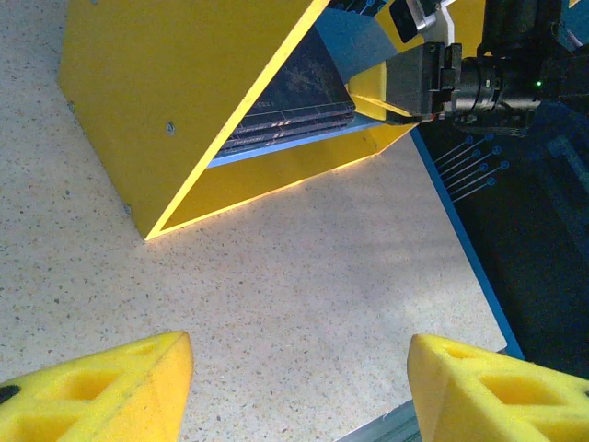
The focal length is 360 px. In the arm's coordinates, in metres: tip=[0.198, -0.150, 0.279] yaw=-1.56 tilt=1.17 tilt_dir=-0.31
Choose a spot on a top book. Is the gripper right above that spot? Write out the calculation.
Top book: at (306, 91)
Where the gripper would land: (94, 418)
Offset right in the picture ≈ 0.073 m
Offset up in the picture ≈ 0.262 m
Picture right, in the arm's axes = (cos(yaw), sin(yaw)) = (cos(-1.56), sin(-1.56)) = (0.011, -1.000)
Picture up, in the arm's axes = (-sin(yaw), cos(yaw)) = (1.000, 0.011)
Move = offset right * picture right + offset up * picture up = 0.073 * (0.011, -1.000) + 0.262 * (1.000, 0.011) = (0.263, -0.070) m
Target = tip + move = (0.198, -0.150) + (0.263, -0.070) = (0.461, -0.220) m
Distance to move = sqrt(0.263^2 + (-0.070)^2) = 0.272 m
Lined up (within 0.02 m)? 0.272 >= 0.02, so no
